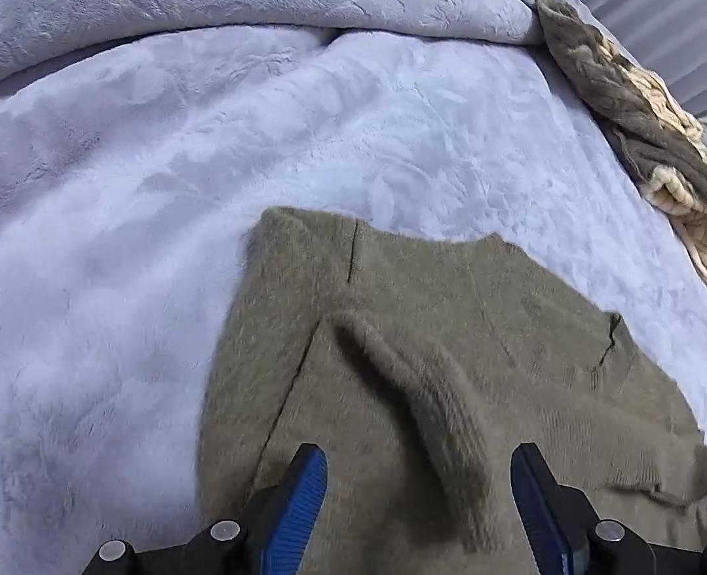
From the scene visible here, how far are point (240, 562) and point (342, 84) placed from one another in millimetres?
267

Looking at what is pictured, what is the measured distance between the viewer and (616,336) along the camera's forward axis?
27.4cm

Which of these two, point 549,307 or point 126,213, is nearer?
point 126,213

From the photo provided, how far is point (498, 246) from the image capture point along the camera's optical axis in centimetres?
24.4

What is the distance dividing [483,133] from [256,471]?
28.4cm

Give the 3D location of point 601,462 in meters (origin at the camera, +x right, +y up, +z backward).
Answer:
(0.149, -0.104, -0.196)

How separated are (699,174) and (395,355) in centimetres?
50.7

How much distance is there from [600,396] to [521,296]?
3.90 inches

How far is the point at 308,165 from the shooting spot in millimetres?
216

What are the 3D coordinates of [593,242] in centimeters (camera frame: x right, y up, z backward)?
(20.6, 4.6, -30.9)

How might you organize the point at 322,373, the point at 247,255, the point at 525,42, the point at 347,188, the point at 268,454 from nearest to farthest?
the point at 268,454 < the point at 322,373 < the point at 247,255 < the point at 347,188 < the point at 525,42

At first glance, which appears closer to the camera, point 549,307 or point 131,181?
point 131,181

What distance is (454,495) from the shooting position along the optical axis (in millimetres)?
142

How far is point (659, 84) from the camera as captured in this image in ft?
1.904

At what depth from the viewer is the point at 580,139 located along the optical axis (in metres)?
0.398

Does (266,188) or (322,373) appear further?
(266,188)

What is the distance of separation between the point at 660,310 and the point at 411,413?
33.6cm

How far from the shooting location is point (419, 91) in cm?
28.3

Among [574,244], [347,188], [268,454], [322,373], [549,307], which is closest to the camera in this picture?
[268,454]

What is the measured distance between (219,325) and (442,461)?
107 mm

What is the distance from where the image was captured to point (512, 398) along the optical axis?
0.203 meters

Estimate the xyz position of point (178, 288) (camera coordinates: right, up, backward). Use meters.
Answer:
(-0.075, 0.002, -0.163)

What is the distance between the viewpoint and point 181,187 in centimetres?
18.1
